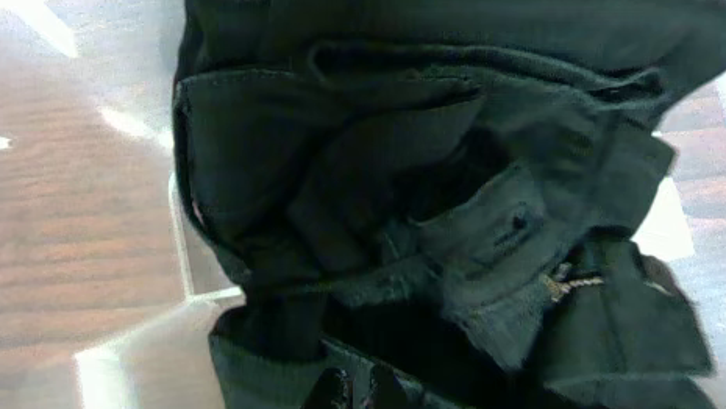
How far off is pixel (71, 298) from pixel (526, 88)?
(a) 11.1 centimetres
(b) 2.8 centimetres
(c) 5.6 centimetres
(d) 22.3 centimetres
d
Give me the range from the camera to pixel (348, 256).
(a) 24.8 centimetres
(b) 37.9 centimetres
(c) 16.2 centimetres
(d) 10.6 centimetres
c
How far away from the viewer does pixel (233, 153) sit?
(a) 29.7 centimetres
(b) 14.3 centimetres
b
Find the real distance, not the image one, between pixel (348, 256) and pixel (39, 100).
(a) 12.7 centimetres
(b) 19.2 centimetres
b
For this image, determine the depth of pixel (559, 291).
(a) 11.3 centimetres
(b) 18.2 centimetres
b
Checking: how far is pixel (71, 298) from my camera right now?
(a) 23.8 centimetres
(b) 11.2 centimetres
a
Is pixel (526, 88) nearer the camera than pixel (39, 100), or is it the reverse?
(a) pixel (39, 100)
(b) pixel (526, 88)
b
